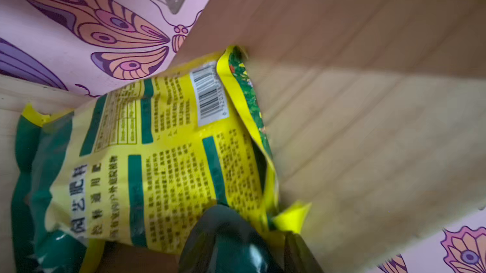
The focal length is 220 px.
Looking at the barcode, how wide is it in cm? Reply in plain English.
The real width of the barcode is roughly 1.6 centimetres.

